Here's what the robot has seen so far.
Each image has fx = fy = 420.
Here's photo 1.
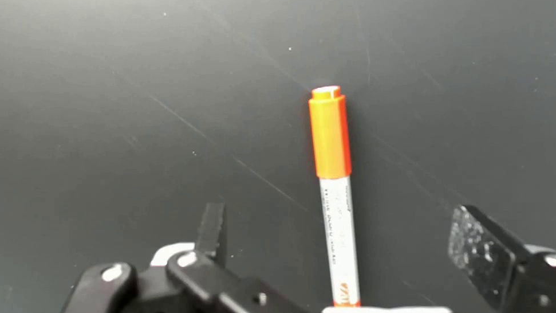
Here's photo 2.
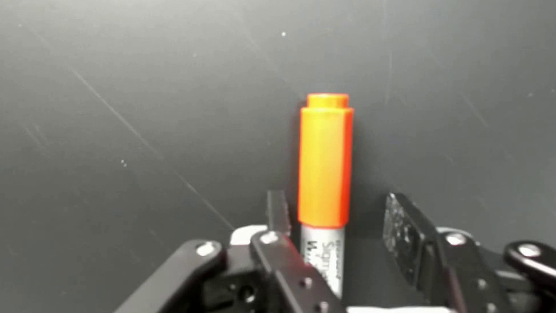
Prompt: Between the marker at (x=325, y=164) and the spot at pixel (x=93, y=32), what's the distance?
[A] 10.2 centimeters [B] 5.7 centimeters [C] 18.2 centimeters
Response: [A] 10.2 centimeters

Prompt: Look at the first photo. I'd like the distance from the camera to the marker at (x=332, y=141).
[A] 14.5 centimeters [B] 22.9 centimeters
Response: [B] 22.9 centimeters

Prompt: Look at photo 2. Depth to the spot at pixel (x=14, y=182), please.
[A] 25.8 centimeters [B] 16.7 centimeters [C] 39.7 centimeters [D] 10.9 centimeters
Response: [B] 16.7 centimeters

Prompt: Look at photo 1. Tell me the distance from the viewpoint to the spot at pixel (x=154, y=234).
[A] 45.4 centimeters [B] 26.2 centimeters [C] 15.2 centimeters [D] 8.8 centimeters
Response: [B] 26.2 centimeters

